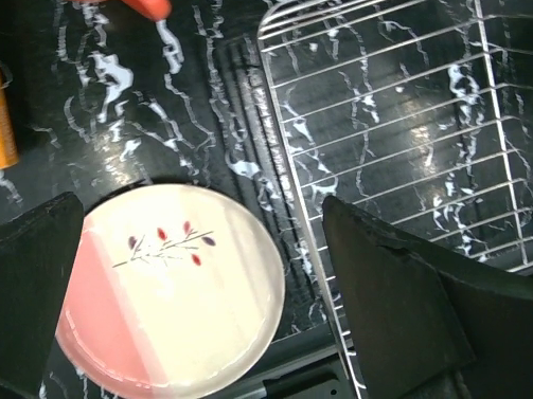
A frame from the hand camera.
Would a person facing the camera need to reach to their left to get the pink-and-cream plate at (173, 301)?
no
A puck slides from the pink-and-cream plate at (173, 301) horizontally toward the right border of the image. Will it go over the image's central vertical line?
yes
